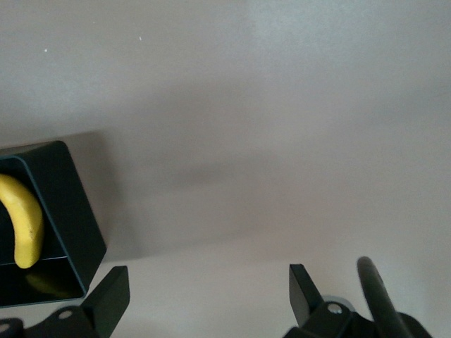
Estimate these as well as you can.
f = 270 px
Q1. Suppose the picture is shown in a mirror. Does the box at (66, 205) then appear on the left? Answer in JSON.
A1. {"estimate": "no"}

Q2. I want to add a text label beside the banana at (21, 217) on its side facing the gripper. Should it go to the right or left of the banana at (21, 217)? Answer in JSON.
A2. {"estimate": "right"}

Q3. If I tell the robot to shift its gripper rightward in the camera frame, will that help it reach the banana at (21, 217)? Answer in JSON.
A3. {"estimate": "no"}

